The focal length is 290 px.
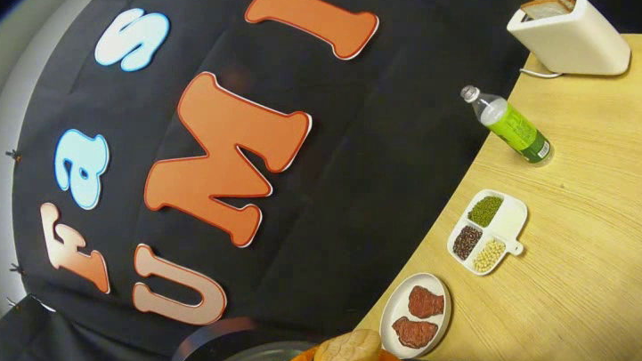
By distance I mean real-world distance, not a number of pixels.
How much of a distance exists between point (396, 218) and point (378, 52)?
0.460 metres

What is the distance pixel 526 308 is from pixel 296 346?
33.5cm

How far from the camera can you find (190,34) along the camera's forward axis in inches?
21.30

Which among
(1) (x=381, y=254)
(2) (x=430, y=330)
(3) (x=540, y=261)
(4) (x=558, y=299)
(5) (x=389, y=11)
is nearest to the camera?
(4) (x=558, y=299)

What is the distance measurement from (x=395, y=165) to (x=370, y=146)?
0.265 ft

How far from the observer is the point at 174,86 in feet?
1.874

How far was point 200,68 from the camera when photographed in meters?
0.566

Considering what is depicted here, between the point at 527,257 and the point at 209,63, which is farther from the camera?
the point at 209,63

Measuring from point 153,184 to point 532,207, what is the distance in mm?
816

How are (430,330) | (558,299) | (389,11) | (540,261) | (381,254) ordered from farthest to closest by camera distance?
(381,254)
(389,11)
(430,330)
(540,261)
(558,299)

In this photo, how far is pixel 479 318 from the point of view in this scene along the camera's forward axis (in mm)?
365

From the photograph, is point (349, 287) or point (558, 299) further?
point (349, 287)

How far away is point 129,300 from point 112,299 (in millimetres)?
85

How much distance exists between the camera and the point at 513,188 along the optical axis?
0.458 m

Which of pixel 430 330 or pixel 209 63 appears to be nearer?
pixel 430 330

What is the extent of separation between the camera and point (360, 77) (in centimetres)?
59.6

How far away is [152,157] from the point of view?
1.995 ft

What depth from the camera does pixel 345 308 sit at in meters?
0.759

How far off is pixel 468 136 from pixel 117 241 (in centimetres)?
101.5

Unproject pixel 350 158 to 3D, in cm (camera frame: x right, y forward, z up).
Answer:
(6.6, 64.3, 5.7)

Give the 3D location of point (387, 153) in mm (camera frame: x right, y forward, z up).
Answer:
(153, 644, 74)

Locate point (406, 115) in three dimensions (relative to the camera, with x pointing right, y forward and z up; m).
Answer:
(0.193, 0.623, 0.177)

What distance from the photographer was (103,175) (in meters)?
0.608
